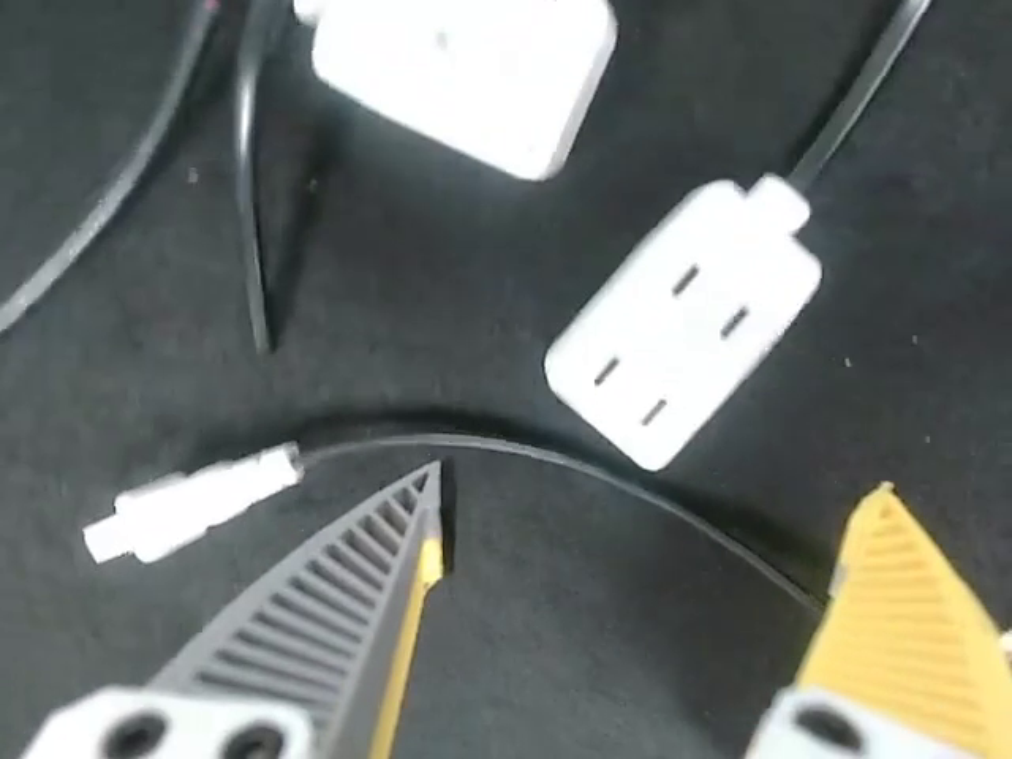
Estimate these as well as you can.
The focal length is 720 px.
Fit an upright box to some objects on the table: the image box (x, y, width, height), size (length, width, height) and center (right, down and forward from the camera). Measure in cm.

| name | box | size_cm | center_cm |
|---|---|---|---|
| white power outlet | [546, 176, 275, 295] | [5.7, 3.2, 1.7] | [3.6, -1.4, 14.5] |
| white cable connector | [84, 443, 220, 120] | [7.2, 1.6, 2.0] | [-8.0, 3.0, 17.3] |

